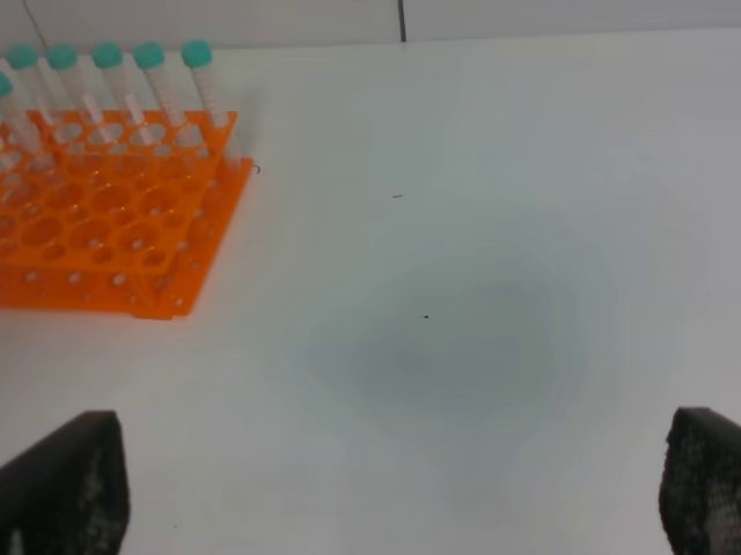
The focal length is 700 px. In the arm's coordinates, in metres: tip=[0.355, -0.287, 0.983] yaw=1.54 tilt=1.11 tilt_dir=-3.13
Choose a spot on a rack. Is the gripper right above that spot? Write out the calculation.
Rack: pixel (111, 221)
Going straight down, the gripper lands: below the picture
Error right in the picture ≈ -0.197 m
Error up in the picture ≈ 0.296 m
Picture right, in the arm's axes = (cos(yaw), sin(yaw)) = (cos(1.54), sin(1.54)) = (0.031, 1.000)
Picture up, in the arm's axes = (-sin(yaw), cos(yaw)) = (-1.000, 0.031)
Move = error right * picture right + error up * picture up = -0.197 * (0.031, 1.000) + 0.296 * (-1.000, 0.031) = (-0.302, -0.188) m
Goal = tip + move = (0.355, -0.287) + (-0.302, -0.188) = (0.053, -0.475) m
Distance to move = sqrt((-0.302)^2 + (-0.188)^2) = 0.356 m
Lined up (within 0.02 m)? 0.356 >= 0.02, so no
